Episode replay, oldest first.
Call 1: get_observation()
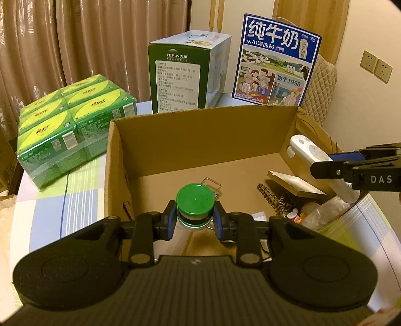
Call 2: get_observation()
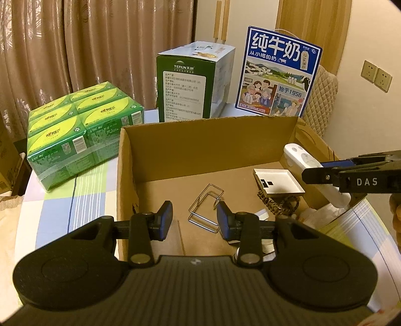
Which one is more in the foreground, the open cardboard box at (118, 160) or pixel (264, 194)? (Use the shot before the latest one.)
the open cardboard box at (118, 160)
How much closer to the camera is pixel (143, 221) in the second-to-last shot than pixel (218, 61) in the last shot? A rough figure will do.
23cm
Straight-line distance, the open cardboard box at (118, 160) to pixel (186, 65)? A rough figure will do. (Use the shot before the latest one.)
approx. 22cm
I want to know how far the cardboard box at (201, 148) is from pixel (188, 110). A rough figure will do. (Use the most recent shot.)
approx. 12cm
